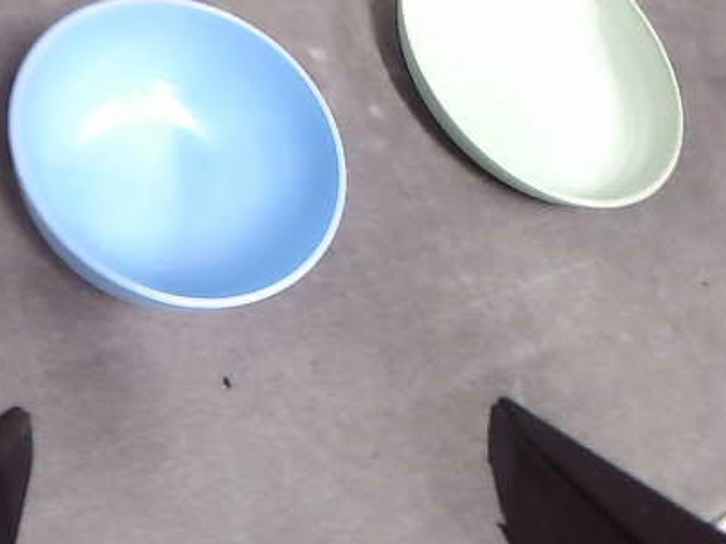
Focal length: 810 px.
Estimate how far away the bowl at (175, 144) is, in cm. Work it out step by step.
Actual size ≈ 13.8 cm
Opposite edges: (11, 151), (342, 151)
Apparent size = 342 − 11 = 331 px
Distance = focal length × actual size / apparent size = 810 × 13.8 / 331 = 33.8 cm
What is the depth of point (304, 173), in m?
0.359
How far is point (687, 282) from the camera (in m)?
0.485
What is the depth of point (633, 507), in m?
0.088
